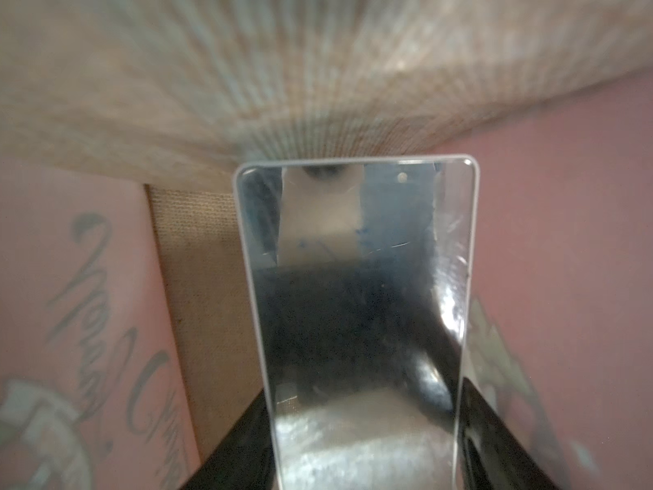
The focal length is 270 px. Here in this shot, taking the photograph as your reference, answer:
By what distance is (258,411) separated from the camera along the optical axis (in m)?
0.08

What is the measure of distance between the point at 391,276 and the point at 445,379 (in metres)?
0.04

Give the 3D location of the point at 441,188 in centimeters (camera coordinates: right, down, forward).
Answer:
(3.1, -1.4, 7.0)

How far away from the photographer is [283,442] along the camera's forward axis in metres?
0.08

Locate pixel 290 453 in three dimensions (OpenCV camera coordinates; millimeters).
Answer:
(-10, 58, 84)

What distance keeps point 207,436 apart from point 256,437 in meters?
0.17

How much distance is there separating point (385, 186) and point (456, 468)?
9.5cm

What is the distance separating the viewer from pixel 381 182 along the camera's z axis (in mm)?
70

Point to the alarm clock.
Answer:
[352, 276]

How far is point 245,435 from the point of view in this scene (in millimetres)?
71

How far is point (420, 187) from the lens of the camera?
70mm

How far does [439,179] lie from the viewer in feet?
0.23

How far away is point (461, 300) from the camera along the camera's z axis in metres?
0.08

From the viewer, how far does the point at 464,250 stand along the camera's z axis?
75 mm
